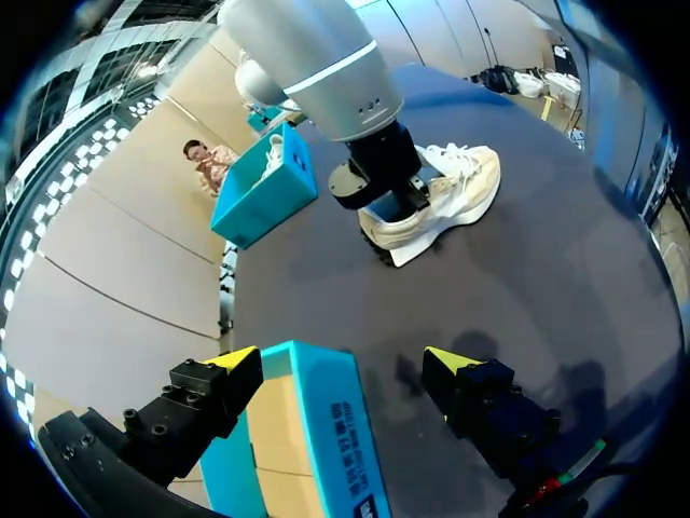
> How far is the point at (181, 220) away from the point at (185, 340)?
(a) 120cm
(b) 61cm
a
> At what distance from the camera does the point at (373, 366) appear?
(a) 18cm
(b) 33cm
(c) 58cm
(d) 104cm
b
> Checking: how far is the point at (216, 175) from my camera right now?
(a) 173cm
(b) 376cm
a
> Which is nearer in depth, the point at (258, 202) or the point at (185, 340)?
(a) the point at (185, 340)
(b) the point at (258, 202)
b
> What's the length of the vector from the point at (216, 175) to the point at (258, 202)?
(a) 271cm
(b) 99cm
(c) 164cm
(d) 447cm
c
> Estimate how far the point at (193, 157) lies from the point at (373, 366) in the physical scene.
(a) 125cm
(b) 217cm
b
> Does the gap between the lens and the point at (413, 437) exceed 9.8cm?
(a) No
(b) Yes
b
